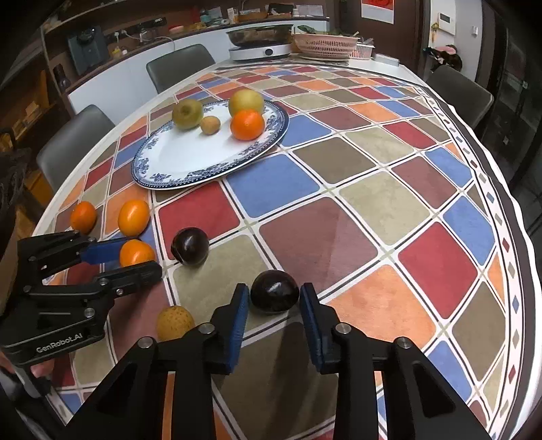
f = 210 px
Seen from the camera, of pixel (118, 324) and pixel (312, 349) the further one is pixel (118, 324).
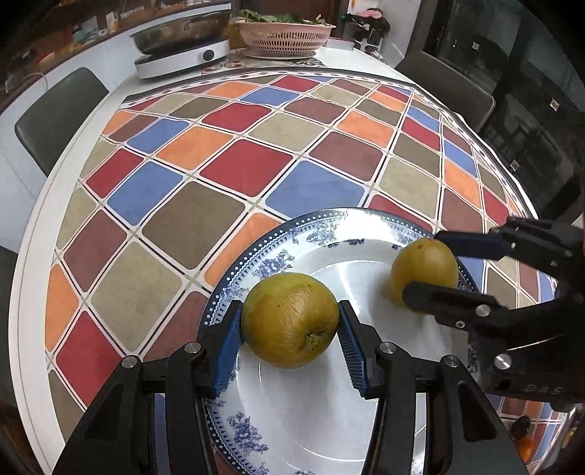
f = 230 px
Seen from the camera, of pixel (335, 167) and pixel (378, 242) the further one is pixel (335, 167).
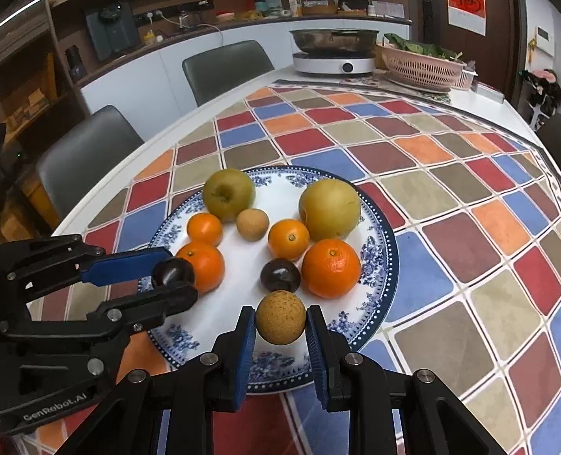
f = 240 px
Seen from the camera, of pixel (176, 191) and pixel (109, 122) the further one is pixel (109, 122).
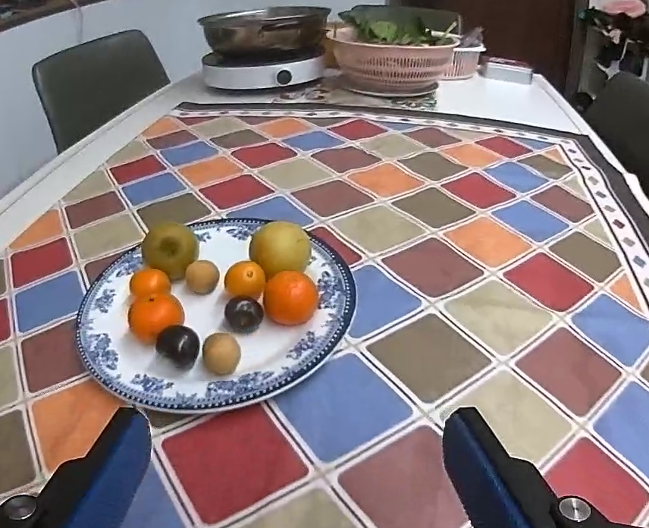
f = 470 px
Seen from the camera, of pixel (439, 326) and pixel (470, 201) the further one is pixel (470, 201).
